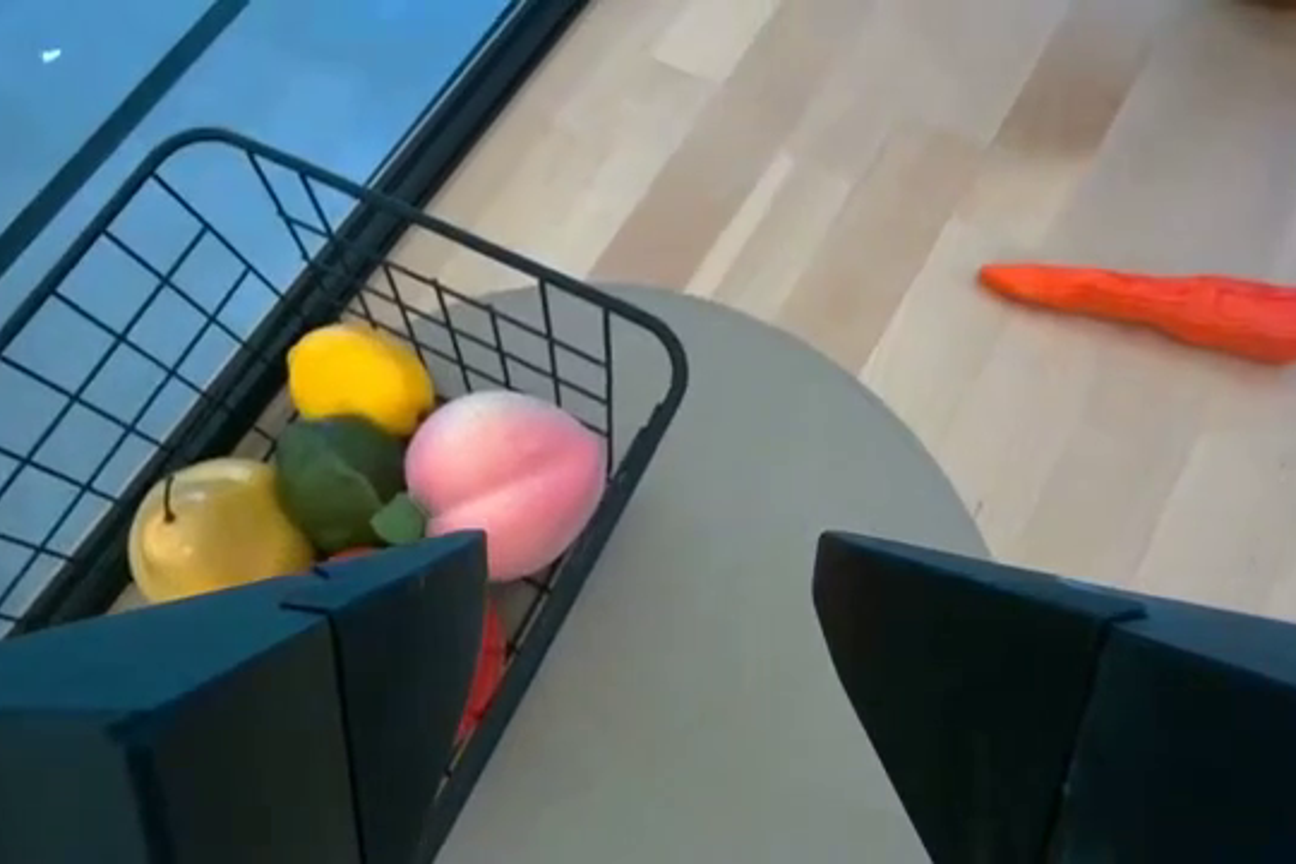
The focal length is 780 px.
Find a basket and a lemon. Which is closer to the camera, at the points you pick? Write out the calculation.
Basket: pixel (123, 385), depth: about 118.1 cm
Lemon: pixel (356, 373), depth: about 34.8 cm
Compare the depths: 34.8 < 118.1
Closer to the camera: lemon
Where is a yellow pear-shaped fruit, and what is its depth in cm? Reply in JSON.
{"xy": [219, 541], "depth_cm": 29.6}
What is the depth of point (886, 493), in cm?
34.8
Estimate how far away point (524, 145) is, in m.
0.431
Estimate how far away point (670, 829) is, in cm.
31.1
